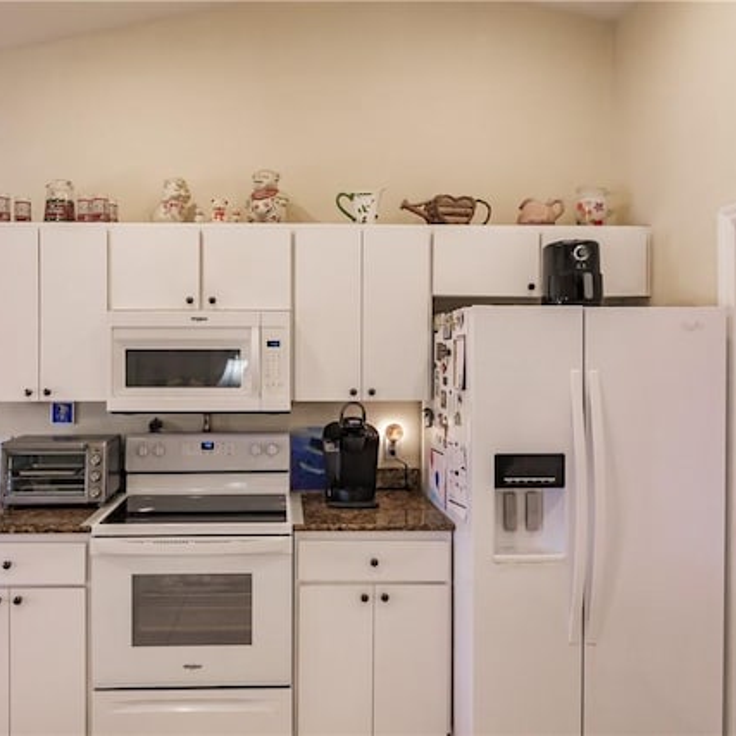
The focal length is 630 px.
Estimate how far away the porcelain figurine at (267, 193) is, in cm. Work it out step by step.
Edges: (267, 169), (267, 222)
True size ≈ 23.9 cm
Size in the image = 222 - 169 = 53 px
Depth = focal length · true size / size in the image = 630 · 23.9 / 53 = 284.1 cm
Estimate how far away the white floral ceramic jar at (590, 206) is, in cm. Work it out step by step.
Edges: (592, 187), (592, 225)
True size ≈ 17.2 cm
Size in the image = 225 - 187 = 38 px
Depth = focal length · true size / size in the image = 630 · 17.2 / 38 = 285.2 cm
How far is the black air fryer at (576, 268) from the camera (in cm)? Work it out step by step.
Edges: (572, 239), (572, 304)
True size ≈ 25.2 cm
Size in the image = 304 - 239 = 65 px
Depth = focal length · true size / size in the image = 630 · 25.2 / 65 = 244.2 cm
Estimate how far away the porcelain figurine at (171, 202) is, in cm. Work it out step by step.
Edges: (174, 177), (174, 222)
True size ≈ 20.2 cm
Size in the image = 222 - 177 = 45 px
Depth = focal length · true size / size in the image = 630 · 20.2 / 45 = 282.8 cm
